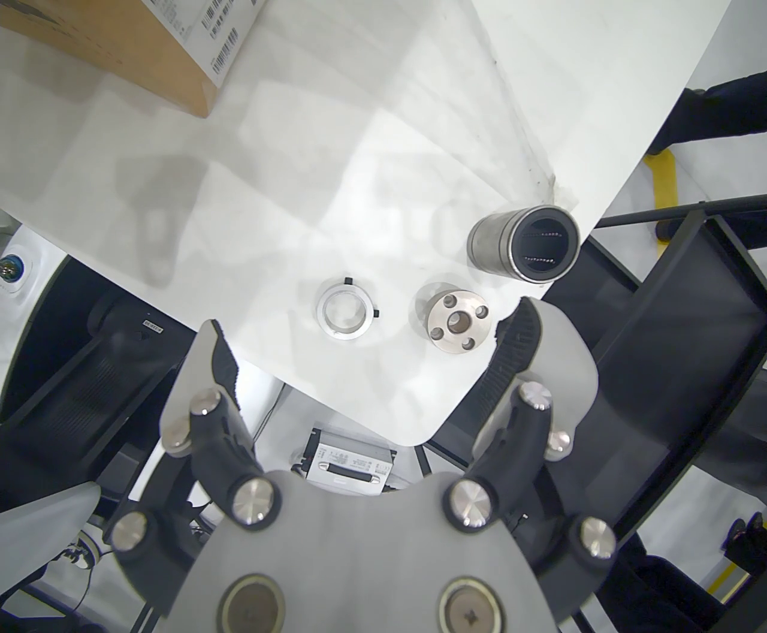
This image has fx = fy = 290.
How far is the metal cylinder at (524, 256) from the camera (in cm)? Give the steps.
Physical size ≈ 5.0 cm
Edges: (518, 209), (528, 283)
Apparent size = √((528 - 518)² + (283 - 209)²) = 75 px
Distance from the camera = focal length · physical size / apparent size = 290 · 5.0 / 75 = 19.3 cm
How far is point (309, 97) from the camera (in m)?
0.221
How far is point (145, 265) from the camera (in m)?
0.240
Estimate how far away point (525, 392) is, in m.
0.076
